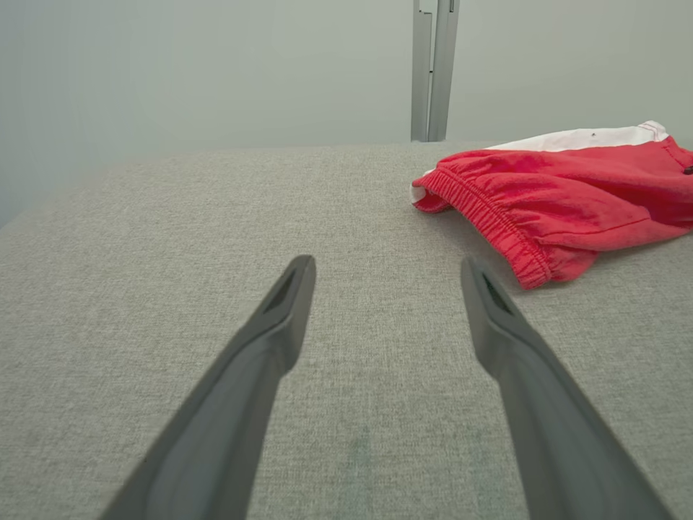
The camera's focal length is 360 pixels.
From where the camera stands, is the spot at <171, 94> or the spot at <241, 198> closer? spot at <241, 198>
Say whether the spot at <504, 461> is located less than 20 cm from the camera that shot this. yes
Tell me the distance between the camera and the spot at <488, 461>. I need it in cm. 14.5
The spot at <190, 295> — depth in cm? 23.1
What's the camera depth reading for the spot at <74, 133> in cm? 73.7
Is the spot at <669, 292> less than 10 cm from the camera? no
